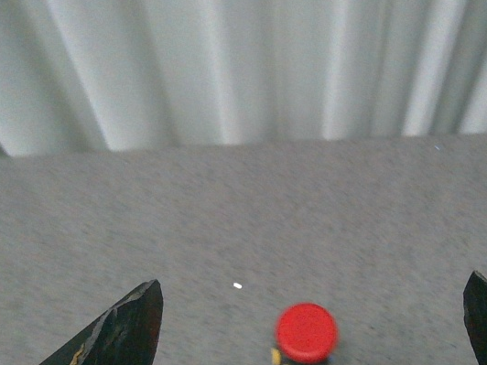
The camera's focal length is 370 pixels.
Let's figure out how wide the red button is. Measure in meters. No need to be exact. Tell me briefly.
Roughly 0.04 m.

the depth at the red button? Measure in meters. No need to be exact. Tell me briefly.
Estimated at 0.22 m.

